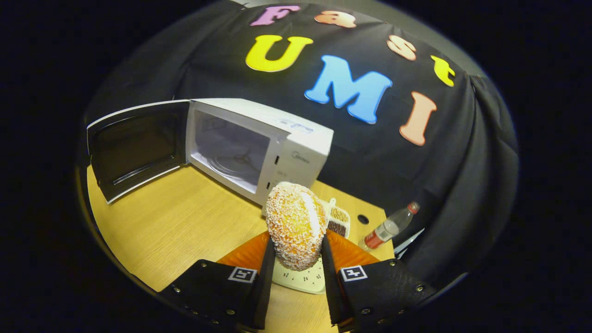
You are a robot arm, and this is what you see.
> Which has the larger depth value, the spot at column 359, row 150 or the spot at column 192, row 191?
The spot at column 359, row 150
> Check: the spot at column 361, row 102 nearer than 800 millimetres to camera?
Yes
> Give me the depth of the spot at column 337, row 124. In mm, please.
599 millimetres
